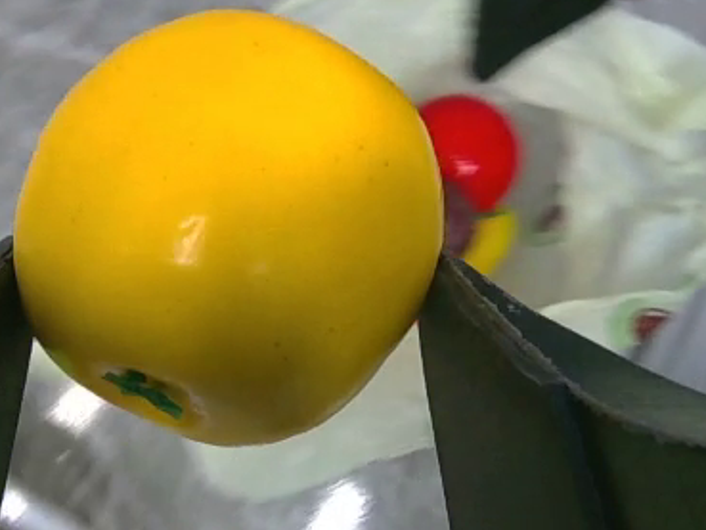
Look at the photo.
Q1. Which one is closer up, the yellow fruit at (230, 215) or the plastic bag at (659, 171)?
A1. the yellow fruit

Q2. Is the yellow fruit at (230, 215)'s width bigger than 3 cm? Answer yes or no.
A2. yes

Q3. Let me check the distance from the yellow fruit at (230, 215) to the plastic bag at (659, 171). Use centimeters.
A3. 34 cm

